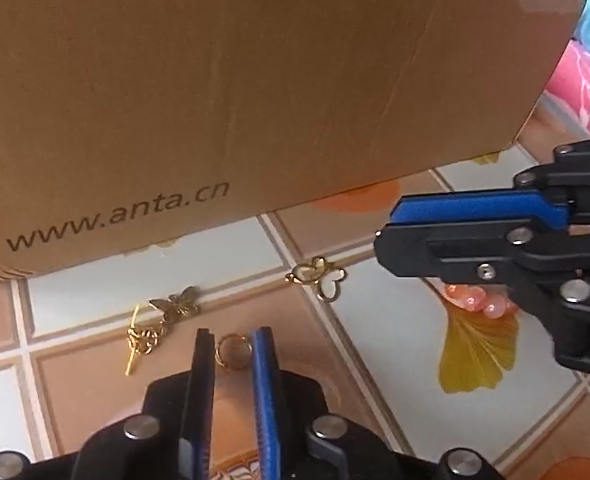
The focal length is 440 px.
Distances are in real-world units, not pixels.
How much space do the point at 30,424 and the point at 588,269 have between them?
0.153 m

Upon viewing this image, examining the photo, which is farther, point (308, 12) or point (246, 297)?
point (246, 297)

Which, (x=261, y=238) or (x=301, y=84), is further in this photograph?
(x=261, y=238)

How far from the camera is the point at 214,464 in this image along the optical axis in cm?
10.8

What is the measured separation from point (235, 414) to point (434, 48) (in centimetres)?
13.5

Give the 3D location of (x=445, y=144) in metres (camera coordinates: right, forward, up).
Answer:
(0.073, 0.198, 0.045)

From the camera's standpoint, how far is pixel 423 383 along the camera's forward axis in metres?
0.139

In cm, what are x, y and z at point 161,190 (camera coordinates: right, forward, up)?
(-4.1, 13.0, 1.5)

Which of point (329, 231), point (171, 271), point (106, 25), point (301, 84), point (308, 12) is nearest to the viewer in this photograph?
point (106, 25)

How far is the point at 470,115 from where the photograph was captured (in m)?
0.189

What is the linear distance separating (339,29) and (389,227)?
59 mm

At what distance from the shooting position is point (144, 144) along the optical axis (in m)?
0.112

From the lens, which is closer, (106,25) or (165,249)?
(106,25)

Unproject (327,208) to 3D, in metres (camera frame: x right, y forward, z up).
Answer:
(0.014, 0.181, 0.013)

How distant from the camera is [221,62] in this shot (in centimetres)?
10.2

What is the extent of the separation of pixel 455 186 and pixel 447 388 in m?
0.110

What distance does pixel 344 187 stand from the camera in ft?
0.605

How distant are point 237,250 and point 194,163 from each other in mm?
41

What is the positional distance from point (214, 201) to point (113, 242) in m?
0.037

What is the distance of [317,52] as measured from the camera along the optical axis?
115 mm

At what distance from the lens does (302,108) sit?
0.131 metres

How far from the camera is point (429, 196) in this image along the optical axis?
0.135 metres

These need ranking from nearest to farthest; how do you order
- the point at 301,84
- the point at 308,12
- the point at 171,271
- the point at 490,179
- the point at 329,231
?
1. the point at 308,12
2. the point at 301,84
3. the point at 171,271
4. the point at 329,231
5. the point at 490,179
